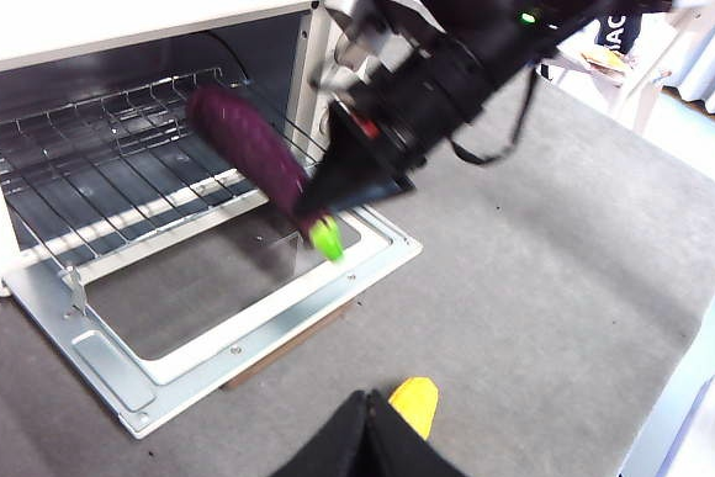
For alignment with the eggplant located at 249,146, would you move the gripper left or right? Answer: Left.
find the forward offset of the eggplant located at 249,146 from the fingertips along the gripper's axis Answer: 34.1 cm.
